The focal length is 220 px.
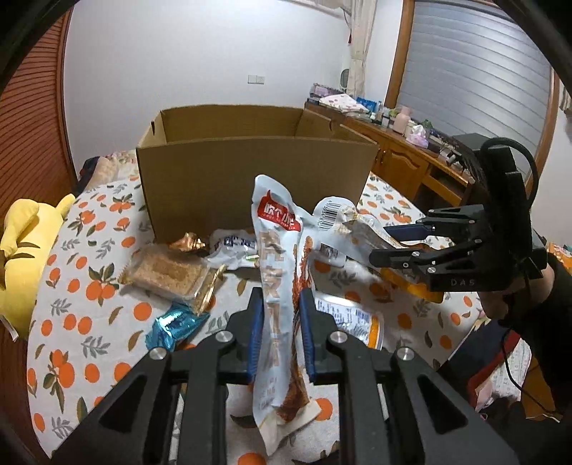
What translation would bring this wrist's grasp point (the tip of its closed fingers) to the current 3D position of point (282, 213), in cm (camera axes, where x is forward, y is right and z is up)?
(0.7, -0.1, 5.0)

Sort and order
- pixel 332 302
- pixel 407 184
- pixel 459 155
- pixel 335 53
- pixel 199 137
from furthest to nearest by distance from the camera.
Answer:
pixel 335 53 → pixel 407 184 → pixel 459 155 → pixel 199 137 → pixel 332 302

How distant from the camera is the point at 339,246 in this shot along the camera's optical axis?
20.9 cm

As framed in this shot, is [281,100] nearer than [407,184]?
No

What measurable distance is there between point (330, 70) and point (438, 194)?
183.1 cm

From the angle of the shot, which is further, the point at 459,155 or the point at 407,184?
the point at 407,184

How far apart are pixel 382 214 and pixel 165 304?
36.6 cm

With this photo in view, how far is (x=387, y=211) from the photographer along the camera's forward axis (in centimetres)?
38.4

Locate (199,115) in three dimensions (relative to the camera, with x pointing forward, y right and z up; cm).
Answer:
(34.7, -16.0, 23.1)

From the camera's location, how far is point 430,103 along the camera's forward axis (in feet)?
4.200

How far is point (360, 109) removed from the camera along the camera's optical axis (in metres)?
1.645

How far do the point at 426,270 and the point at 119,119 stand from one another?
225.5cm

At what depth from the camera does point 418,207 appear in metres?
1.355

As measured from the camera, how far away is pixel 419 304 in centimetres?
22.8

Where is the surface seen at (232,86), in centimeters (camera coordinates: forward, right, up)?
(166.7, -48.4, 142.0)

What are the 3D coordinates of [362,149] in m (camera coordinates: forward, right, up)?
(0.266, 0.105, 0.119)

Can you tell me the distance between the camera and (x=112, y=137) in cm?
139.7

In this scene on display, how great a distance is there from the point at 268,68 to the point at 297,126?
186.6cm

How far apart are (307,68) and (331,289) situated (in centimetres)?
242.5

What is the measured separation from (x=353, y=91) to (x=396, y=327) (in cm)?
224.5

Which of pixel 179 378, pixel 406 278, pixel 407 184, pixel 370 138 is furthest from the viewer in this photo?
pixel 370 138

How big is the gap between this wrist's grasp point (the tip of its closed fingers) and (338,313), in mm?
90

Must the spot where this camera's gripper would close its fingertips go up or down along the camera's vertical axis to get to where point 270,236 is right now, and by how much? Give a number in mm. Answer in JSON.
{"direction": "up", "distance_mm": 35}

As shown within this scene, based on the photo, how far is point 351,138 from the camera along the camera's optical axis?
0.321 m

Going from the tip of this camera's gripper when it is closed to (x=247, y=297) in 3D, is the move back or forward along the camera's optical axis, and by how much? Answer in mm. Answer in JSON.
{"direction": "forward", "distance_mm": 77}

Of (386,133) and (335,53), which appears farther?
(335,53)

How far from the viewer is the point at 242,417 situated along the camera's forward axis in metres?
0.122
